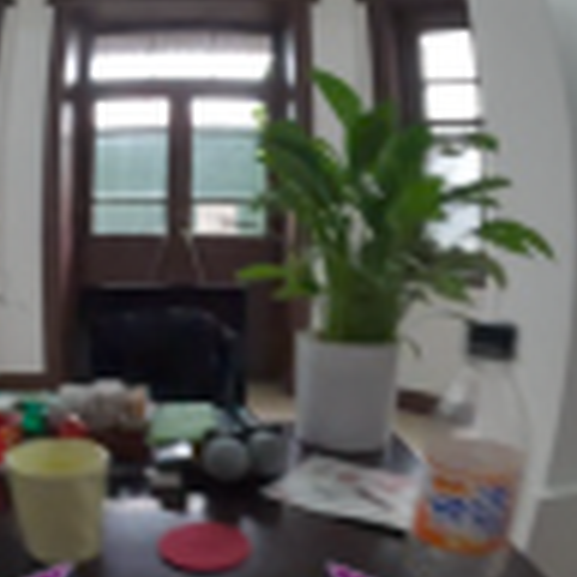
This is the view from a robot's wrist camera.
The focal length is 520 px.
[INFO] the small red round coaster at <207, 549> range from camera (centimetres): 46.9
[INFO] the spot at <93, 117> z-depth (centimetres): 345.1
[INFO] the spot at <285, 327> z-depth (centimetres): 391.2
[INFO] distance between the small red round coaster at <207, 549> and the spot at <99, 237> (centimetres): 339.7
[INFO] distant one of the spot at <183, 351>, the spot at <99, 237>: spot at <99, 237>
